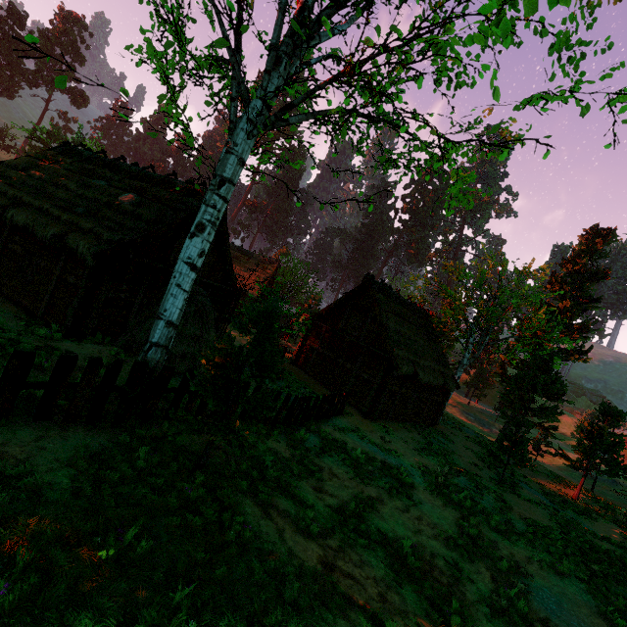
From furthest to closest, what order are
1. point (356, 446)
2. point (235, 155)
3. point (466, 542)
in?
point (356, 446)
point (466, 542)
point (235, 155)

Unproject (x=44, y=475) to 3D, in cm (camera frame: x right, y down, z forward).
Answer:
(-384, 232, 448)

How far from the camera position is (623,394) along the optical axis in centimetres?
7262

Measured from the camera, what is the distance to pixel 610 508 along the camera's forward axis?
2030cm

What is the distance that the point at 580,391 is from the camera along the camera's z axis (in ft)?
219

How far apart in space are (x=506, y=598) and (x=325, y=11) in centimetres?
1380

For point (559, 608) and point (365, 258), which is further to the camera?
point (365, 258)

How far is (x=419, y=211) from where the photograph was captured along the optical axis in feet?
211

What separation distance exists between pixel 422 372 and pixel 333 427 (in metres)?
8.18

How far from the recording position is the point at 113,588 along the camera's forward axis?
3498 mm

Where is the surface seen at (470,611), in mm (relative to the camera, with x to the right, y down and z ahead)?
(3295, 6252, 6570)

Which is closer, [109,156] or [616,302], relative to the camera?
[109,156]

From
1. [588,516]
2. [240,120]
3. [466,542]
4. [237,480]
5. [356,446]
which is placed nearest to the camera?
[237,480]

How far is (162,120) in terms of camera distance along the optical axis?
7431 centimetres

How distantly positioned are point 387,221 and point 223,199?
220 ft

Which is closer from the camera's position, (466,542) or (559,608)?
(559,608)

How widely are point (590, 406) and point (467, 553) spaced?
78.9 m

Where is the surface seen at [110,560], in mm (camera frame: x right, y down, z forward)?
(-2409, 2931, 3715)

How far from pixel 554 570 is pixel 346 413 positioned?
9491 millimetres

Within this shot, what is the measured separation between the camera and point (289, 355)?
1033 inches

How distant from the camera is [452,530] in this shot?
31.3ft

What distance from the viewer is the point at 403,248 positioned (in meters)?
76.4

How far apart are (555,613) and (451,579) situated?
2.75 m
